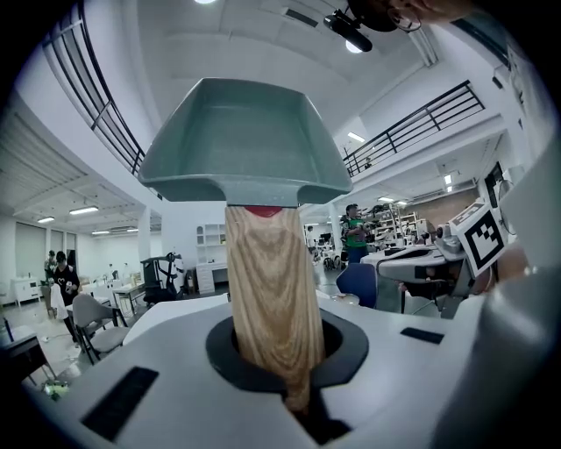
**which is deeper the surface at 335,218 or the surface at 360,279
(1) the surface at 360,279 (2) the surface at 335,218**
2

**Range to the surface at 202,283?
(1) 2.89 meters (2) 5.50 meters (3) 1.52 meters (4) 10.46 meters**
1

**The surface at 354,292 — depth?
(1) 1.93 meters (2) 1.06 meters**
2

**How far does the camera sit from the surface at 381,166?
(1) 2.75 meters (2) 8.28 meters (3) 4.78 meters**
1

